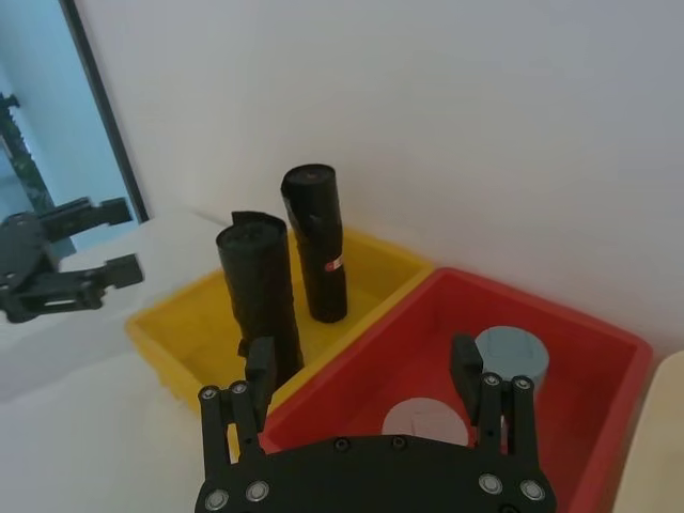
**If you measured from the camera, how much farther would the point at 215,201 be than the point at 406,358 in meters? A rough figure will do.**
0.27 m

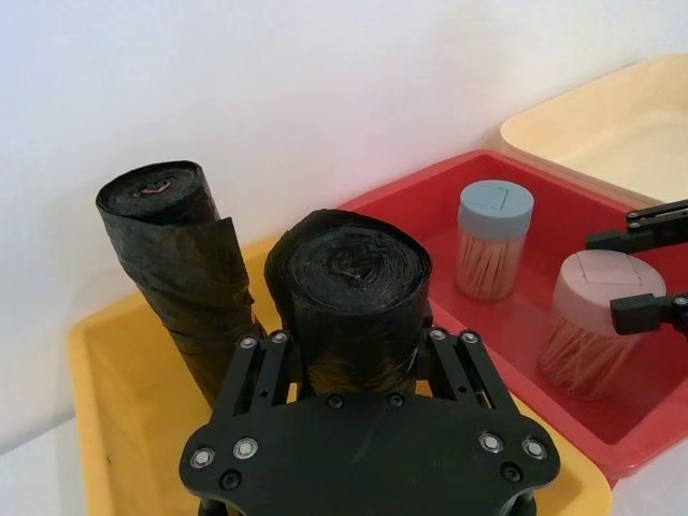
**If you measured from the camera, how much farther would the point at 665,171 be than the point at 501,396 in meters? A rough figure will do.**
0.32 m

